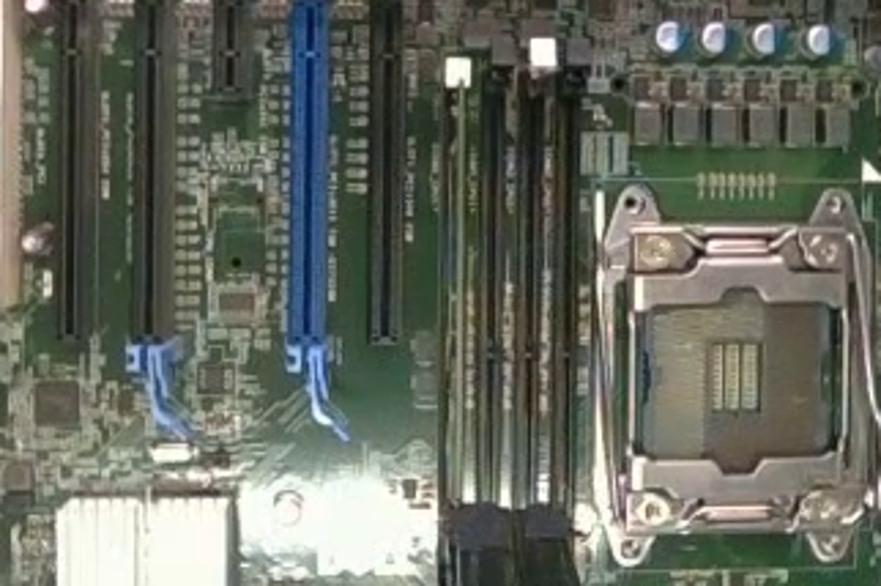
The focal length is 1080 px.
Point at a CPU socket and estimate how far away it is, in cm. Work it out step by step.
Pixel: (737, 392)
Edge pixels: (737, 227), (741, 531)
Size in pixels = sqrt((741 - 737)**2 + (531 - 227)**2) = 304 px
Actual size ~ 8.2 cm
Depth = focal length * actual size / size in pixels = 1080 * 8.2 / 304 = 29.1 cm
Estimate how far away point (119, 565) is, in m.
0.279
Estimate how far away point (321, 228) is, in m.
0.282
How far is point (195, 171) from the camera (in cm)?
28.9
